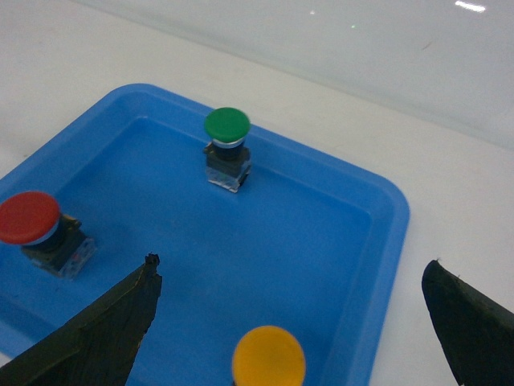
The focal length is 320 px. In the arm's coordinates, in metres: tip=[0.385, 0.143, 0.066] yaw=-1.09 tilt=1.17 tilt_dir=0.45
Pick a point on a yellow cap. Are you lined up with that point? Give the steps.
Yellow cap: at (269, 357)
Going straight down, the gripper lands at: (270, 341)
Offset right in the image ≈ -0.001 m
Offset up in the image ≈ -0.008 m
Image right, in the arm's axes = (cos(yaw), sin(yaw)) = (cos(-1.09), sin(-1.09)) = (0.462, -0.887)
Image up, in the arm's axes = (-sin(yaw), cos(yaw)) = (0.887, 0.462)
Move = offset right × image right + offset up × image up = -0.001 × (0.462, -0.887) + (-0.008) × (0.887, 0.462) = (-0.008, -0.003) m
Target = tip + move = (0.385, 0.143) + (-0.008, -0.003) = (0.377, 0.140) m
Length of the move = √((-0.008)² + (-0.003)²) = 0.009 m
Lined up (within 0.02 m)? 0.009 < 0.02, so yes
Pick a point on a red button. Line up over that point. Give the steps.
Red button: at (28, 218)
Going straight down, the gripper lands at: (270, 341)
Offset right in the image ≈ -0.155 m
Offset up in the image ≈ 0.068 m
Image right, in the arm's axes = (cos(yaw), sin(yaw)) = (cos(-1.09), sin(-1.09)) = (0.462, -0.887)
Image up, in the arm's axes = (-sin(yaw), cos(yaw)) = (0.887, 0.462)
Move = offset right × image right + offset up × image up = -0.155 × (0.462, -0.887) + 0.068 × (0.887, 0.462) = (-0.011, 0.169) m
Target = tip + move = (0.385, 0.143) + (-0.011, 0.169) = (0.374, 0.312) m
Length of the move = √((-0.011)² + 0.169²) = 0.169 m
Lined up to begin with (within 0.02 m)? 0.169 ≥ 0.02, so no
